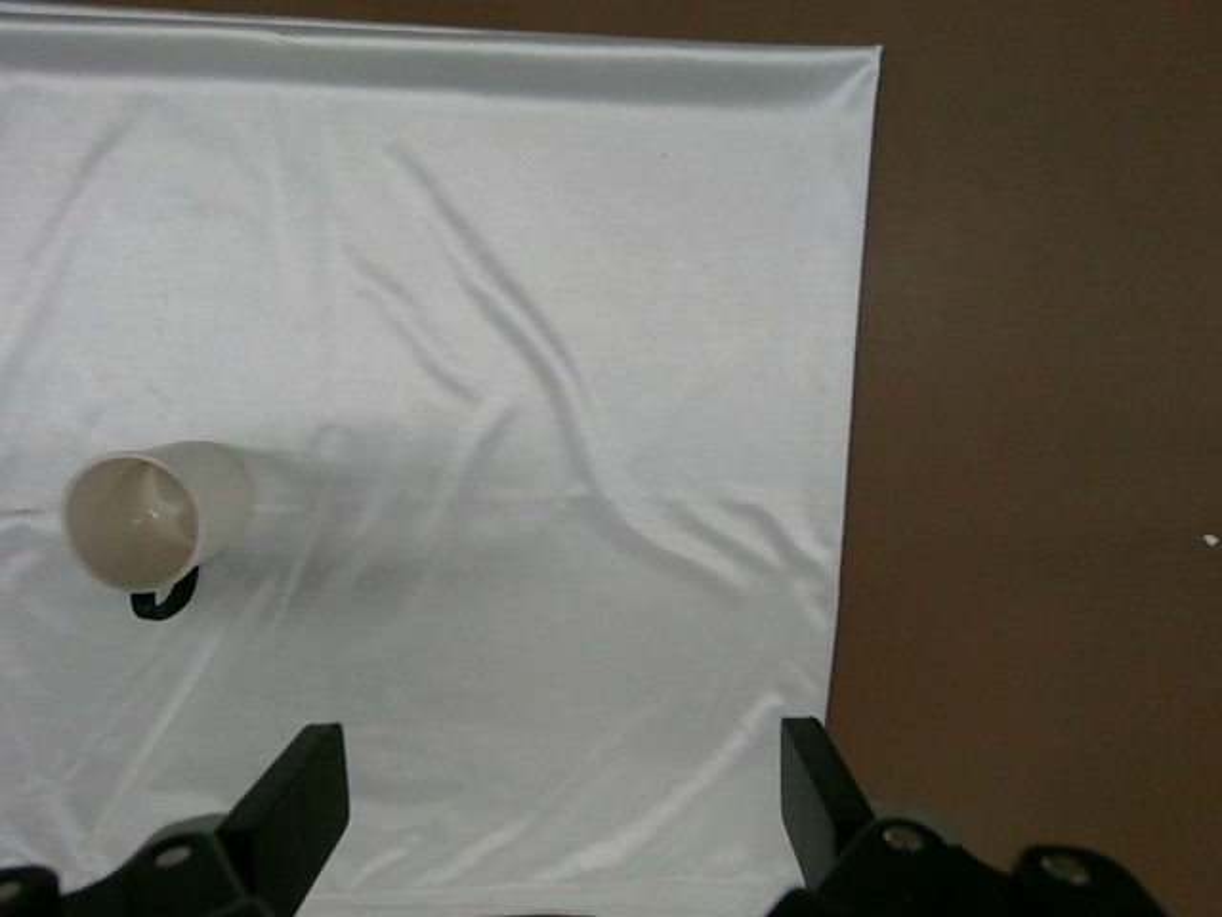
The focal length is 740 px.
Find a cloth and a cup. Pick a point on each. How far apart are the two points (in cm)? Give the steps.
Cloth: at (506, 297), depth ≈ 54.6 cm
Cup: at (146, 514), depth ≈ 55.6 cm
Gap across the image ≈ 32.0 cm
Depth gap = 55.6 − 54.6 = 1.0 cm
Distance = √(gap across the image² + depth gap²) = √(32.0² + 1.0²) = 32.0 cm
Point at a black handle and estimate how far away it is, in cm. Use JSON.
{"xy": [163, 610], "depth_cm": 54.8}
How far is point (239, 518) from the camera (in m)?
0.546
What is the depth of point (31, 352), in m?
0.546
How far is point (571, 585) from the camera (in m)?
0.583
